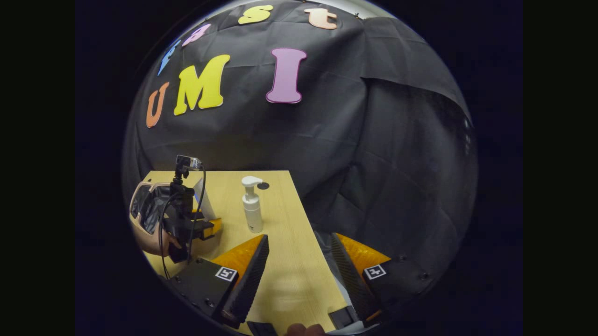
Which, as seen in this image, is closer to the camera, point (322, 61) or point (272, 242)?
point (272, 242)

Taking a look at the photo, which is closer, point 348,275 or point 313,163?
point 348,275

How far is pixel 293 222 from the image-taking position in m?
0.451

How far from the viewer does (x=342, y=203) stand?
1.022 meters

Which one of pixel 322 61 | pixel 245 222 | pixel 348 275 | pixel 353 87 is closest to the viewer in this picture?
pixel 348 275

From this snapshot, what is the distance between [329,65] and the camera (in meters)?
0.565

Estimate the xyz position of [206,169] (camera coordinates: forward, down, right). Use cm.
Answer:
(69.7, -1.0, -52.3)

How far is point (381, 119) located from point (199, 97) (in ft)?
3.150

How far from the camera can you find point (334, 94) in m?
0.667

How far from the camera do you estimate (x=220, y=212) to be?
44.5cm

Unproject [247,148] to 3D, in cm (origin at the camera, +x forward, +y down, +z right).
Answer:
(68.8, -12.7, -26.5)

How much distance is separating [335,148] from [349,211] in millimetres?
522

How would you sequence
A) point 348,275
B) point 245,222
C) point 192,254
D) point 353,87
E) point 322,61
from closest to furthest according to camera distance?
point 348,275
point 192,254
point 245,222
point 322,61
point 353,87

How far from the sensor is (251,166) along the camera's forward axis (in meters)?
0.749

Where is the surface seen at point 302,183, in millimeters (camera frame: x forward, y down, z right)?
(882, 84, 13)

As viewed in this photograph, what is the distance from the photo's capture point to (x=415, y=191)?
0.565m

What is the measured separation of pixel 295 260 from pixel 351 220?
0.766 metres

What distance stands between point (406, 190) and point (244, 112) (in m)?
0.904

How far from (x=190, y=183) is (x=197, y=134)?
27.8cm

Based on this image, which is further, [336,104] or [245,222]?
[336,104]

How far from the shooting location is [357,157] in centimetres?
86.8

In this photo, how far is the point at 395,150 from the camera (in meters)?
0.654

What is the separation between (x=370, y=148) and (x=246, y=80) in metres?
0.766
